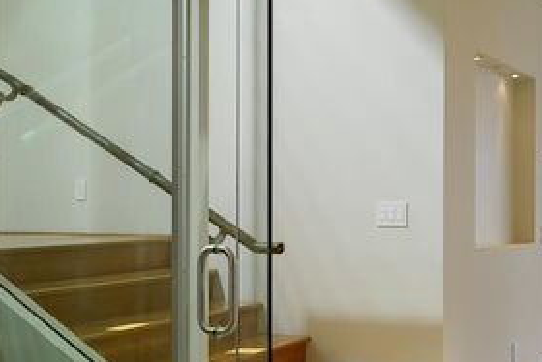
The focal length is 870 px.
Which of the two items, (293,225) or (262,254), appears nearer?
(262,254)

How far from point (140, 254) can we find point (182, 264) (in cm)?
15

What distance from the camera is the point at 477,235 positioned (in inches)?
199

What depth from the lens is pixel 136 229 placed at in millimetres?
2754

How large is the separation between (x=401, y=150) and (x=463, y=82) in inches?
20.7

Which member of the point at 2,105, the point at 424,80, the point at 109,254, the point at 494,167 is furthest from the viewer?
the point at 494,167

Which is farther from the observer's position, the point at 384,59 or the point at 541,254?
the point at 541,254

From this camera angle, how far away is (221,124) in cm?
290

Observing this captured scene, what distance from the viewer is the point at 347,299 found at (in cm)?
454

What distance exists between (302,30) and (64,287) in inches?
96.9

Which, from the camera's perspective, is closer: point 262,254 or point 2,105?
point 2,105

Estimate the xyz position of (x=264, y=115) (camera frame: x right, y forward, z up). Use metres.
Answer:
(-0.02, 3.03, 0.22)

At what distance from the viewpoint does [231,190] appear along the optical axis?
2.93m

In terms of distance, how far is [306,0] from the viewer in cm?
460

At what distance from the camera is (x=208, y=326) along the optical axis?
2821 millimetres

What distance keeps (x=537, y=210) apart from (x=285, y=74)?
6.68 ft

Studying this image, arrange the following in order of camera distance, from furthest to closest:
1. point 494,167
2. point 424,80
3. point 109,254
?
point 494,167 > point 424,80 > point 109,254

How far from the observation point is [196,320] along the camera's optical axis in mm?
2841

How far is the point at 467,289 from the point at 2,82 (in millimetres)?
2967

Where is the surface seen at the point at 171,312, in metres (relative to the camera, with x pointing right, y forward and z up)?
(-0.31, 2.84, -0.42)

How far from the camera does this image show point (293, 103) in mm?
4654

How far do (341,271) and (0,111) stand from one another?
101 inches

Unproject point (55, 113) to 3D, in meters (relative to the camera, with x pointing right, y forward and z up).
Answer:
(-0.59, 2.52, 0.18)
